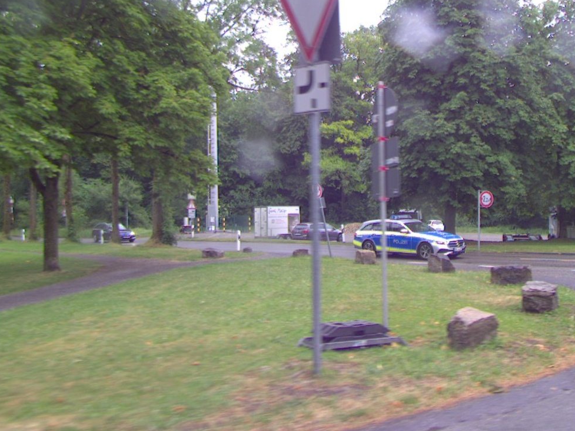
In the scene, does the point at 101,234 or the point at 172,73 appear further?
the point at 101,234

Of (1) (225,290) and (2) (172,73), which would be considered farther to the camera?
(2) (172,73)

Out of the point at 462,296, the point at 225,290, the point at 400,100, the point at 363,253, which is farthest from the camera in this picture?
the point at 400,100

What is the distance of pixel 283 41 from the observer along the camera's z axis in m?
5.07

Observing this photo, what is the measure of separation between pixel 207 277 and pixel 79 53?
8.89 m

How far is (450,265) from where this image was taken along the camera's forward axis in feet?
53.4

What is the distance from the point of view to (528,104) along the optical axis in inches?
1144

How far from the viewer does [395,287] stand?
11.9 meters

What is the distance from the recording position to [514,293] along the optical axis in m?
9.96

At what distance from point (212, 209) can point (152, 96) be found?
47.3m

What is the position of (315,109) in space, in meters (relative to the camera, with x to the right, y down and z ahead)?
(0.25, -0.89, 5.02)

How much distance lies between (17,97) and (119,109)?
292cm

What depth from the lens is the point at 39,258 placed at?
24027mm

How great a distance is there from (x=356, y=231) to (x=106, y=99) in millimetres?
11170

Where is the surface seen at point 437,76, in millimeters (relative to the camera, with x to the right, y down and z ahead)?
(7563, -6701, 28454)

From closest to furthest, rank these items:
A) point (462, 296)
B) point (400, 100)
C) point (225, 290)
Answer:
point (462, 296), point (225, 290), point (400, 100)

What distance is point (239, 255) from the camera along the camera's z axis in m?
22.0

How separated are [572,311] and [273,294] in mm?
5139

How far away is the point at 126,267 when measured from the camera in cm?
1931

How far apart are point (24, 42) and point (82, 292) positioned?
700cm

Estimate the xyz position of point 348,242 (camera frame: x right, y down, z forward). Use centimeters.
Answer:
(263, 111, 2463)

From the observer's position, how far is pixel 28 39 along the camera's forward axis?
1664 centimetres

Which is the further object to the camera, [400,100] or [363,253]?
[400,100]
